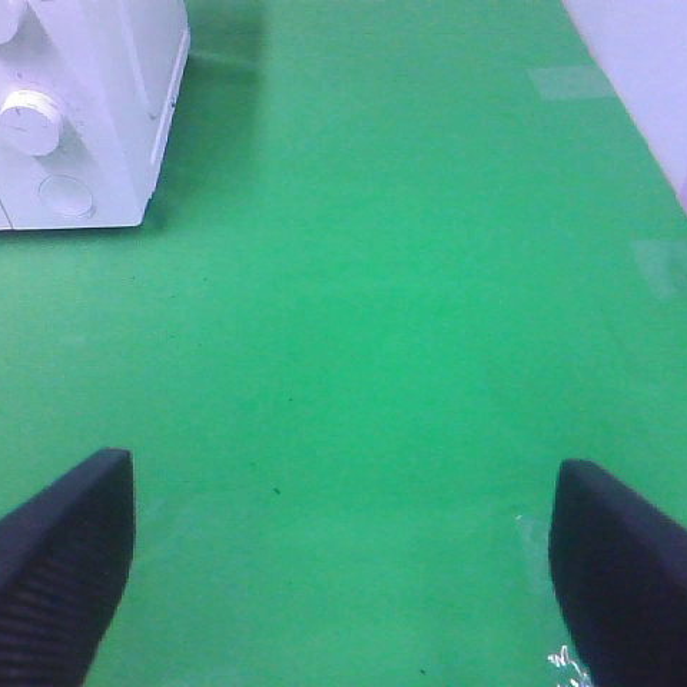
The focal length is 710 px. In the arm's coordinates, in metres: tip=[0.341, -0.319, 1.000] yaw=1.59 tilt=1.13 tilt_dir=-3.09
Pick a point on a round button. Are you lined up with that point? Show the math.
Round button: pixel (30, 120)
Where the gripper would land, going straight down: below the picture
Offset right in the picture ~ -0.193 m
Offset up in the picture ~ 0.324 m
Picture right, in the arm's axes = (cos(yaw), sin(yaw)) = (cos(1.59), sin(1.59)) = (-0.019, 1.000)
Picture up, in the arm's axes = (-sin(yaw), cos(yaw)) = (-1.000, -0.019)
Move = offset right * picture right + offset up * picture up = -0.193 * (-0.019, 1.000) + 0.324 * (-1.000, -0.019) = (-0.320, -0.199) m
Goal = tip + move = (0.341, -0.319) + (-0.320, -0.199) = (0.021, -0.518) m
Distance to move = sqrt((-0.320)**2 + (-0.199)**2) = 0.377 m
Lined up (within 0.02 m)? 0.377 >= 0.02, so no
